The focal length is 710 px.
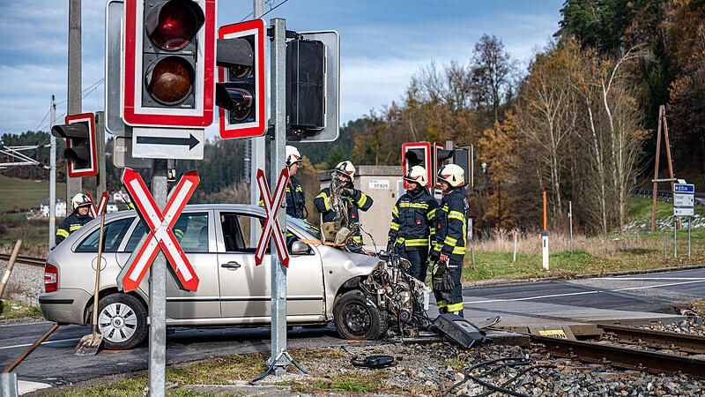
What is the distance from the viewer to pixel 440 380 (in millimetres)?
6957

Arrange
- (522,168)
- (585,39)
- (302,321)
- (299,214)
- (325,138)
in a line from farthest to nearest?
(585,39) > (522,168) > (299,214) > (302,321) > (325,138)

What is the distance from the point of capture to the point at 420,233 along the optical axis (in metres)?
10.6

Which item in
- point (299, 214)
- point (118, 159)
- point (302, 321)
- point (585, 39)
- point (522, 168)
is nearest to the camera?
point (118, 159)

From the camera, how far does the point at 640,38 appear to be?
7619 centimetres

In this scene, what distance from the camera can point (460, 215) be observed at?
32.4 ft

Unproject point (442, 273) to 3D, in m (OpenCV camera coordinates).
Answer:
(1.23, 1.03, 9.71)

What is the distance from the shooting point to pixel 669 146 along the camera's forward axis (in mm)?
46094

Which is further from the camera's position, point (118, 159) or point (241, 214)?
point (241, 214)

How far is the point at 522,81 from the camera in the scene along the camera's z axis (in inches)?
2286

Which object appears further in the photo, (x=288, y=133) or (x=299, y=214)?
(x=299, y=214)

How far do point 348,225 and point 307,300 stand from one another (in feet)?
5.08

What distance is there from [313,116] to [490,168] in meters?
48.1

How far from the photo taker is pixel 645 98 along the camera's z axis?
225ft

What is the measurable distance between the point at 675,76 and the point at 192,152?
70.5 metres

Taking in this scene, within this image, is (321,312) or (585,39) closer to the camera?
(321,312)

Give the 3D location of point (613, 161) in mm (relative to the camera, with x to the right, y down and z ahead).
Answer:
(16827, -2412, 45938)

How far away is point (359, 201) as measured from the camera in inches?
436

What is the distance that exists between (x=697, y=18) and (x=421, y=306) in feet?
216

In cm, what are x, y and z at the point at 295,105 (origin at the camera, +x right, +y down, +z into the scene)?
(-60, -98, 752)

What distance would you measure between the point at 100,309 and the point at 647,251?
23.6 meters

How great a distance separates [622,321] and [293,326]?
4.99 metres

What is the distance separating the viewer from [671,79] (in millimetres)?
67812
